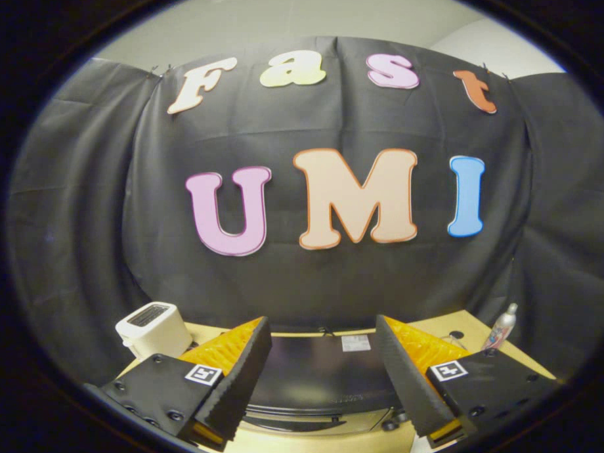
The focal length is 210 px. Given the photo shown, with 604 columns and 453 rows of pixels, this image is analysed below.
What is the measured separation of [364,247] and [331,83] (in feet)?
2.044

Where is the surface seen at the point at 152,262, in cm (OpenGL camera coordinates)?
(-58.5, -15.1, -67.7)

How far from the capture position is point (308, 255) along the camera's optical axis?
613 millimetres

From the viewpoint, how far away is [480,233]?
558 millimetres

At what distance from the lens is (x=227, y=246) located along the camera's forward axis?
0.639 m

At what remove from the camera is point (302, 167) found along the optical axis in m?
0.575

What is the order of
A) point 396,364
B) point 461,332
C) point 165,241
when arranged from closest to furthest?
point 396,364 → point 461,332 → point 165,241

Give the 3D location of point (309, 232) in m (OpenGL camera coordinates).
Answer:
(0.021, -0.018, -0.600)

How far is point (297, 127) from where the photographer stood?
0.579m

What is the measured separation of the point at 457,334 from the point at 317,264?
1.750ft

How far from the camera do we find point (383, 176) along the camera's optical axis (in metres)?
0.560

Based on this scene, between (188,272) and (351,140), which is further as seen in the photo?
(188,272)

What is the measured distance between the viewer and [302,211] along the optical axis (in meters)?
0.598

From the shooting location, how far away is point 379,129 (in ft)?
1.817

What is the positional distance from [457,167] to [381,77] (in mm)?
441

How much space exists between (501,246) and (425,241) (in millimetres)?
395

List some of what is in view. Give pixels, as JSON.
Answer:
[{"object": "wooden table", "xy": [360, 446]}]

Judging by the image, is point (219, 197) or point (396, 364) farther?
point (219, 197)
